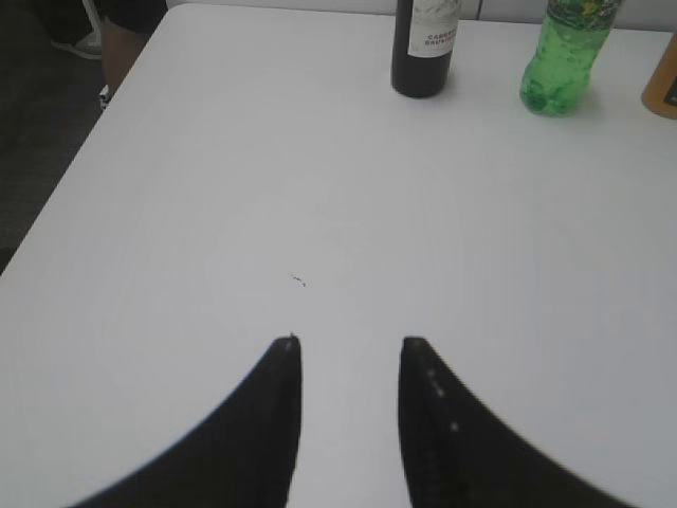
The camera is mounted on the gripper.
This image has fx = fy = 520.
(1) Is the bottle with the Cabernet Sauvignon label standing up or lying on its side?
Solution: It is standing upright.
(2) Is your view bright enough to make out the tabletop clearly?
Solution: Yes, the tabletop is evenly lit and easy to see.
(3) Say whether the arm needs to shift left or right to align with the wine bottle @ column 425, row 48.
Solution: right
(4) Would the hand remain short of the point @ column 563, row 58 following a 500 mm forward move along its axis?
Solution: no
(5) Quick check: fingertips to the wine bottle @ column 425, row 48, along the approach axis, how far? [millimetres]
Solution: 401 mm
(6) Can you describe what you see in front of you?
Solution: I see a mostly empty white tabletop with a dark wine bottle, a green bottle and part of a brownish-orange object along its far edge, and two dark gripper fingers in the foreground.
